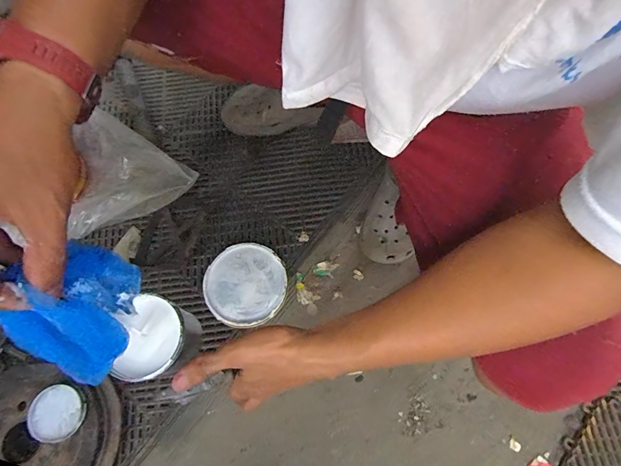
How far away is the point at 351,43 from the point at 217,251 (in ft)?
1.607

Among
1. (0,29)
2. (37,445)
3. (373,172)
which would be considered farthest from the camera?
(373,172)

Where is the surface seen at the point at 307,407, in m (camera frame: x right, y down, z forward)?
(-0.005, 0.299, 0.613)

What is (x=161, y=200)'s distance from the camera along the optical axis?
0.669 m

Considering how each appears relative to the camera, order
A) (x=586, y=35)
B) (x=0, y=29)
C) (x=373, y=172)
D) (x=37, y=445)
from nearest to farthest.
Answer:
(x=586, y=35), (x=0, y=29), (x=37, y=445), (x=373, y=172)

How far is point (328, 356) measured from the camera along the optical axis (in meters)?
0.307

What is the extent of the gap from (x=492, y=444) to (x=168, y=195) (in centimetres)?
71.3

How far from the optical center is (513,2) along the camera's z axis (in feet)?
0.557

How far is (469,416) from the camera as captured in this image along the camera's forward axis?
1.985 ft

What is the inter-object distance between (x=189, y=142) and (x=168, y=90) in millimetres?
146

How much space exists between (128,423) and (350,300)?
0.427 metres

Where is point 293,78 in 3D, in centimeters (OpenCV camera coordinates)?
(-1.4, -12.5, 28.9)

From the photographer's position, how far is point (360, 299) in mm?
673

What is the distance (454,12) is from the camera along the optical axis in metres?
0.190

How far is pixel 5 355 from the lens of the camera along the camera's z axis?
601mm

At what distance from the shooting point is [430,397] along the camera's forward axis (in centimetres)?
61.2

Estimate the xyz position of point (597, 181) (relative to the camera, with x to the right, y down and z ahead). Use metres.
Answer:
(0.162, -0.029, 0.201)

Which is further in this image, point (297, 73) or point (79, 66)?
point (297, 73)

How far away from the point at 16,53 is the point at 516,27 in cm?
28.1

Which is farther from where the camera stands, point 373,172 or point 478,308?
point 373,172

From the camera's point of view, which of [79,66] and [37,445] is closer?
[79,66]

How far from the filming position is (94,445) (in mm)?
523

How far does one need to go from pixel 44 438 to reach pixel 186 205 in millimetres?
424
